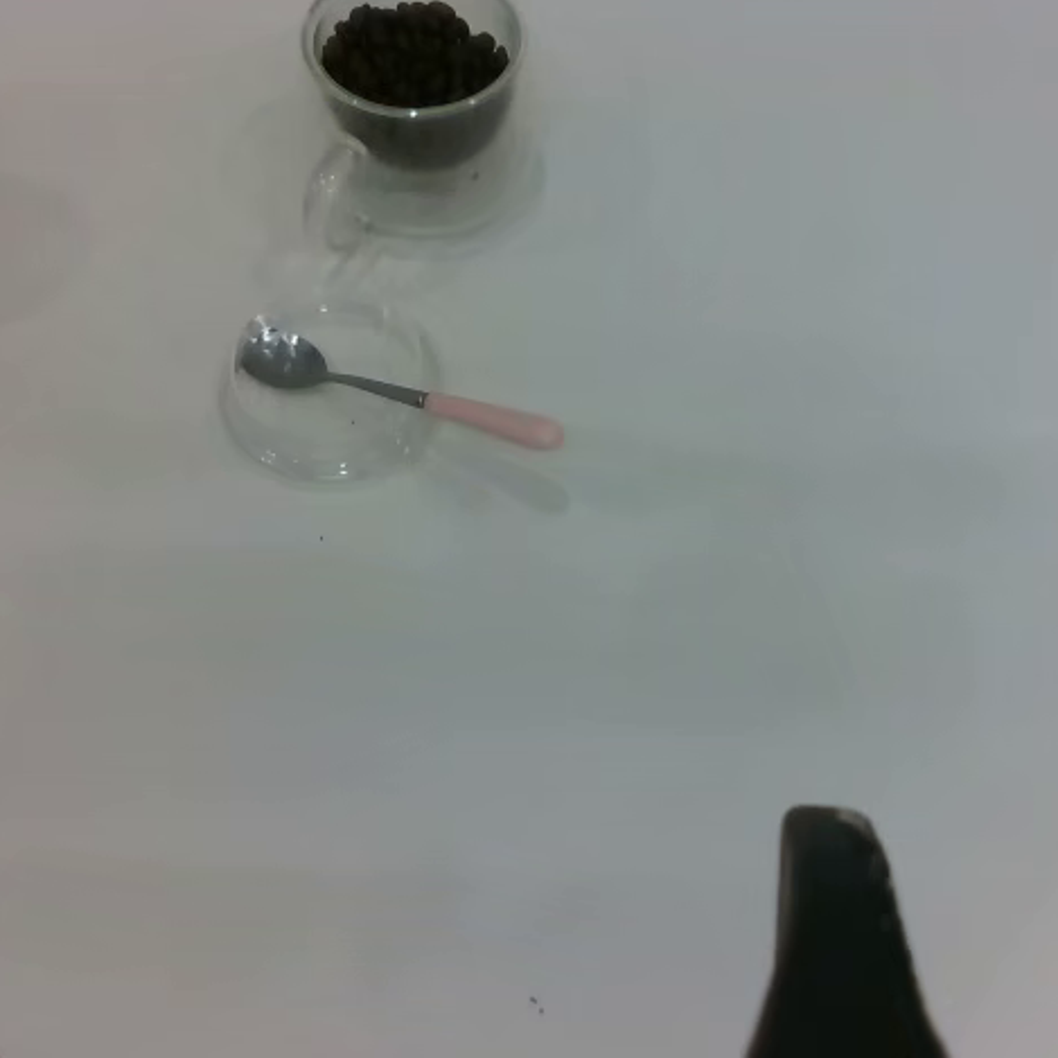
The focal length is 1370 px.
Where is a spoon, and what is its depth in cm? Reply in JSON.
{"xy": [280, 359], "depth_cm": 54.5}
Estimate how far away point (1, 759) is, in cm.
46.6
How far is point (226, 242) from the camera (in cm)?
57.5
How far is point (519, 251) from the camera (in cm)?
58.0
